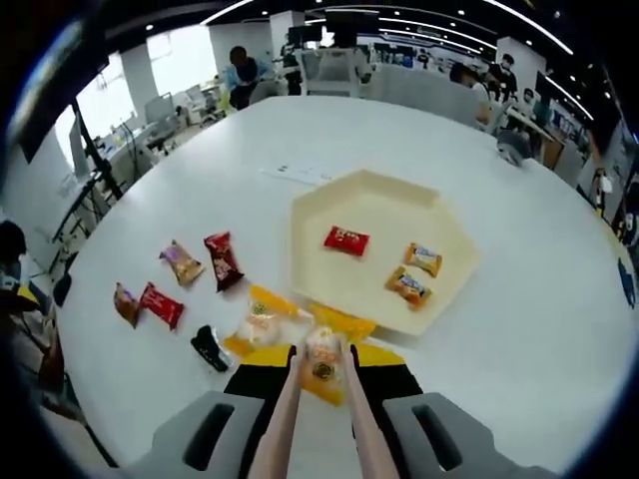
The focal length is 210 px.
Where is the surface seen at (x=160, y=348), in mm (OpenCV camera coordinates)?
(-185, 116, 166)

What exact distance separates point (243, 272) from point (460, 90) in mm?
1009

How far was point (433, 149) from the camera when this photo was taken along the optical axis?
1.298 ft

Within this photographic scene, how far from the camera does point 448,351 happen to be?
0.158 metres

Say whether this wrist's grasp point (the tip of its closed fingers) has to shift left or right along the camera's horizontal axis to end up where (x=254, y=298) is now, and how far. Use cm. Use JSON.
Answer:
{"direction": "left", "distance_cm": 7.6}

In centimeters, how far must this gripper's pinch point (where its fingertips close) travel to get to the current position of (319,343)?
1.8

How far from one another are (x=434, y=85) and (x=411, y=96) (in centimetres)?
12.4

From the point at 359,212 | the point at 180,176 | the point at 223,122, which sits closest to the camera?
the point at 359,212

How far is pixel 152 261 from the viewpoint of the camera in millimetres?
242

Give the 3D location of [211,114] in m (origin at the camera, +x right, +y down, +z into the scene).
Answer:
(-2.218, -2.625, 3.135)

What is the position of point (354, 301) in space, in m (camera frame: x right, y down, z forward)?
(0.030, 0.052, 0.195)

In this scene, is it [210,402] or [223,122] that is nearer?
[210,402]

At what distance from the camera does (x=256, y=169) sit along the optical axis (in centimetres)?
36.1

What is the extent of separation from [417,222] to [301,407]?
9.59 inches

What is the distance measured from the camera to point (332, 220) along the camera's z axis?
259mm

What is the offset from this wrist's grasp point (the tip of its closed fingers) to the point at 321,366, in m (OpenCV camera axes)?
(-0.012, 0.026, -0.001)

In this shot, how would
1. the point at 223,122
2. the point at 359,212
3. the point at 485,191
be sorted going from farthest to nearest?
the point at 223,122, the point at 485,191, the point at 359,212

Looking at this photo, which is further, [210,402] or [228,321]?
[228,321]

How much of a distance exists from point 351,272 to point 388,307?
2.04 inches

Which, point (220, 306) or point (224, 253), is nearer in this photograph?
point (220, 306)

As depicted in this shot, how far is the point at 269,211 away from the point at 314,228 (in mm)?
78

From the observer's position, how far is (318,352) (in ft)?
0.427

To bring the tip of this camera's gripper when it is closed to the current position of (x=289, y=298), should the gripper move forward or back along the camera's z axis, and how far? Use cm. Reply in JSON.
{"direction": "forward", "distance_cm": 7.7}

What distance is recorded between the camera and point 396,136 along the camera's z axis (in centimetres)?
43.3

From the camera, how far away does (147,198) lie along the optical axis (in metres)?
0.356

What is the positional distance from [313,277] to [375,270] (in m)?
0.065

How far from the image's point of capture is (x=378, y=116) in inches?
20.94
